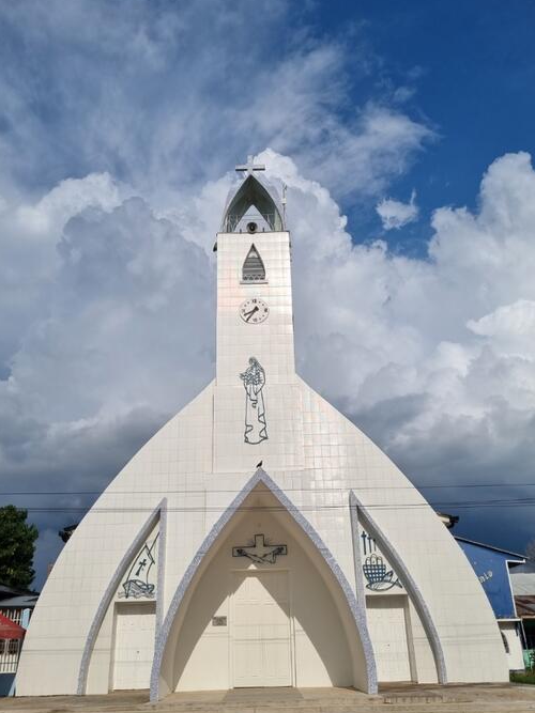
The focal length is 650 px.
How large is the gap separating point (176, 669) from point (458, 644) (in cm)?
759

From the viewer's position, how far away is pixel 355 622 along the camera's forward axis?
16823mm

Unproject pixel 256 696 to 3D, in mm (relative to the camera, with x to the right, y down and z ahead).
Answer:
(-270, 8138, 15741)

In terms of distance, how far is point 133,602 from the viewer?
17.8m

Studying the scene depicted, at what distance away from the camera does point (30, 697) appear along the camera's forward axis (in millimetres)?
16542

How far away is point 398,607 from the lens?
18.0 meters

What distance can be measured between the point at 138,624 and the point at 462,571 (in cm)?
893

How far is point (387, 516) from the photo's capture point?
18.1 metres

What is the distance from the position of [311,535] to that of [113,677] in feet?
21.1

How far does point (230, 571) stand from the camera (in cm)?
1901

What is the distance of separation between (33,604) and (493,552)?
15.7 meters

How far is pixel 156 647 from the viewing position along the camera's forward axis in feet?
53.5

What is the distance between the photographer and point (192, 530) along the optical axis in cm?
1771

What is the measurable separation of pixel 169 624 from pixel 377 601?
5.65 metres

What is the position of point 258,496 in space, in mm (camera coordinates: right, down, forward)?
(-260, 3990, 18518)

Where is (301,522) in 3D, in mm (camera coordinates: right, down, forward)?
(906, 4470, 17568)

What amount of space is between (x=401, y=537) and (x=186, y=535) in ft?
19.4

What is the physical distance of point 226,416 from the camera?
18.9 meters
